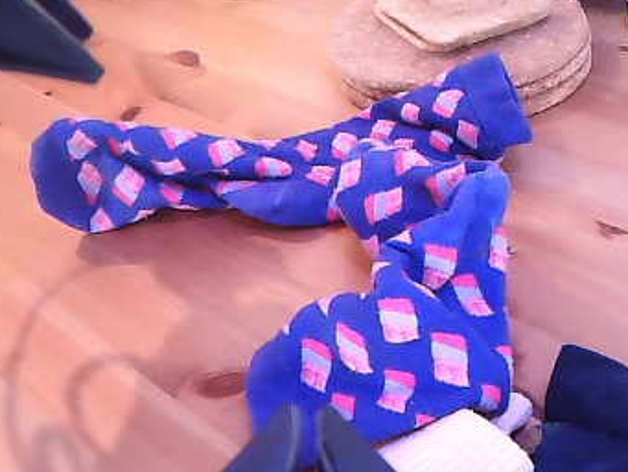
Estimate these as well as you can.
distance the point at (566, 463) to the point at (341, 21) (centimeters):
42
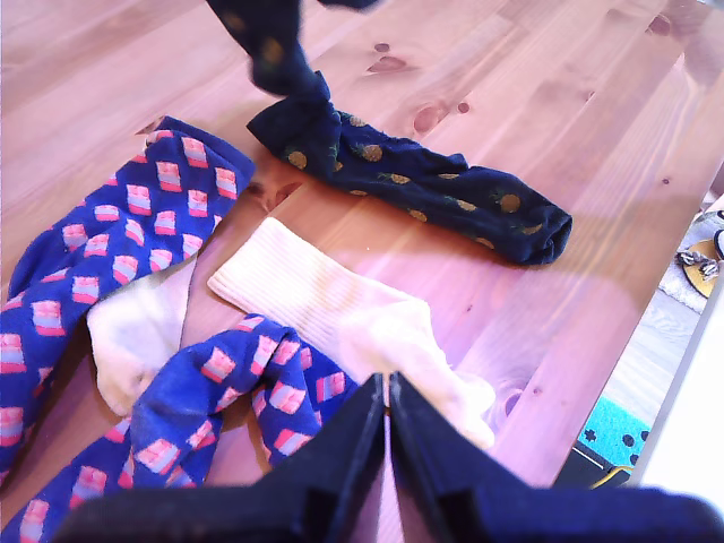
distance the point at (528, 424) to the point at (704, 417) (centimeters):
12
